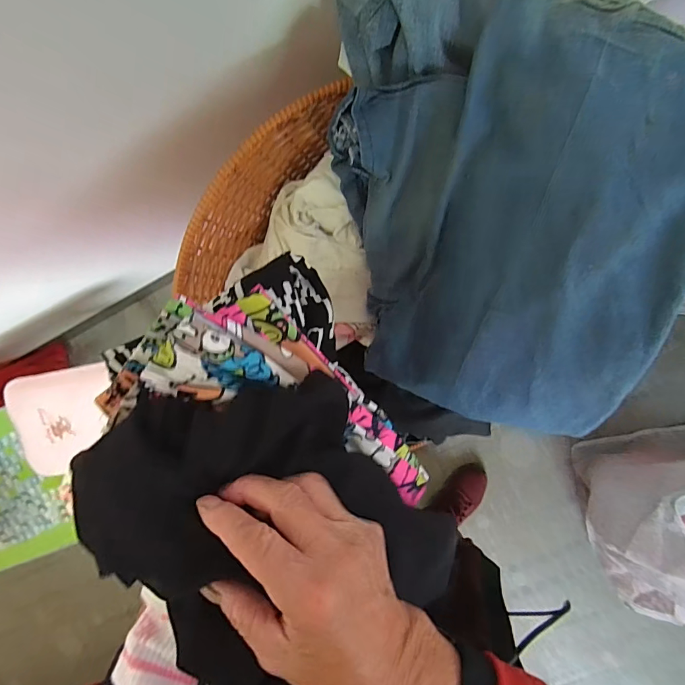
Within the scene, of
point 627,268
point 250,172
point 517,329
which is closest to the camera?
point 627,268

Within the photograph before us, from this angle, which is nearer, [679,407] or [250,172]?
[250,172]

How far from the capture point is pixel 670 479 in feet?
2.21

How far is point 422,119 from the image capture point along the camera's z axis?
0.36 m

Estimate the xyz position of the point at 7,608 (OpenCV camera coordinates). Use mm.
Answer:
(-1081, 857, 1448)

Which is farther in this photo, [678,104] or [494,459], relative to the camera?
[494,459]

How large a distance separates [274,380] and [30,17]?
2.498 ft

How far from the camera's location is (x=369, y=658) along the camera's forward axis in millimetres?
214

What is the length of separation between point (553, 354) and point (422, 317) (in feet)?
0.39

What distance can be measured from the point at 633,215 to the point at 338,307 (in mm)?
291

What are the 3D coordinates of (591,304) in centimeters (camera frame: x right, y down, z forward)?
(19.2, -3.0, 31.2)

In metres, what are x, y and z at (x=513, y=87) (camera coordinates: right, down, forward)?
(0.131, -0.196, 0.308)

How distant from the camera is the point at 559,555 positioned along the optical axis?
1009 millimetres

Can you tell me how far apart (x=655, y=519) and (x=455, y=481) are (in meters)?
0.44

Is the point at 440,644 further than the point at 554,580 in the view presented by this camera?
No

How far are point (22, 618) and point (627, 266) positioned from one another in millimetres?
1957

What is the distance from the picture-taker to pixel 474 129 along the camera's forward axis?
33.0cm

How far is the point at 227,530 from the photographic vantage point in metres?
0.21

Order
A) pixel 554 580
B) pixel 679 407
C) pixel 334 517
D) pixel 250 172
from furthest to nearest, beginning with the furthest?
1. pixel 554 580
2. pixel 679 407
3. pixel 250 172
4. pixel 334 517

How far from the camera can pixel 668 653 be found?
3.258ft

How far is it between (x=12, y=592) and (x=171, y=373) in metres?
1.73

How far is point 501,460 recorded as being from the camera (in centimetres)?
100.3

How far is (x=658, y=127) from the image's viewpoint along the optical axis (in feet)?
0.92
